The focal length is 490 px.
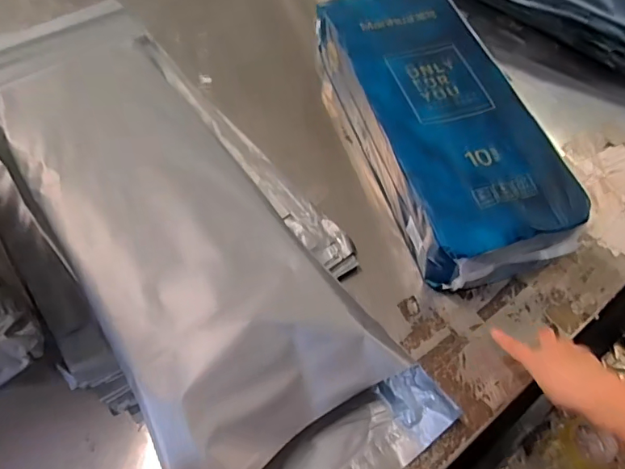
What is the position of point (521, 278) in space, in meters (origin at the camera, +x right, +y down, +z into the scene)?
(0.303, 0.064, 0.680)

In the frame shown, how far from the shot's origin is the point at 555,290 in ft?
2.196

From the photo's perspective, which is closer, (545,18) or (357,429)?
(357,429)

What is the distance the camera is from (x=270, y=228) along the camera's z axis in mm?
600

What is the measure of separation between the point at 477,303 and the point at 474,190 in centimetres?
15.8

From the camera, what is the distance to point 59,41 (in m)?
0.928

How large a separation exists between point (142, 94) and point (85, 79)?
0.293 feet

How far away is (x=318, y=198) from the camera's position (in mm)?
770

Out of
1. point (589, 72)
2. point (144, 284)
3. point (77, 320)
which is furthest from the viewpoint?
point (589, 72)

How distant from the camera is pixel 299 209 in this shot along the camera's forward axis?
2.438 feet

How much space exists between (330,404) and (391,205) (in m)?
0.325

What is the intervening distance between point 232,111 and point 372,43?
261mm

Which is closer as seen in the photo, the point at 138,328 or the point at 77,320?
the point at 138,328

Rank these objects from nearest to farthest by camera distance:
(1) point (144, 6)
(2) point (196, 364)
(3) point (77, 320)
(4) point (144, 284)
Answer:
(2) point (196, 364)
(4) point (144, 284)
(3) point (77, 320)
(1) point (144, 6)

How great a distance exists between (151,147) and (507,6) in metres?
0.764

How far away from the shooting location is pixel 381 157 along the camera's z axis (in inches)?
29.47

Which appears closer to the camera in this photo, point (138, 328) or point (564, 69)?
point (138, 328)

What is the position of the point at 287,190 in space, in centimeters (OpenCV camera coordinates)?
(-3.6, -6.5, 76.0)

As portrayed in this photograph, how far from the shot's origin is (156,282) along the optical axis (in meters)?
0.569

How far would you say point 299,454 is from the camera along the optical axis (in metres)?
0.569

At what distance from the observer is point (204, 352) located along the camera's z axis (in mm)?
520

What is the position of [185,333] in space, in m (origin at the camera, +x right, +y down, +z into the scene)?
(-0.135, 0.107, 0.532)

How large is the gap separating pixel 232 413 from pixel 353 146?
49.7 cm
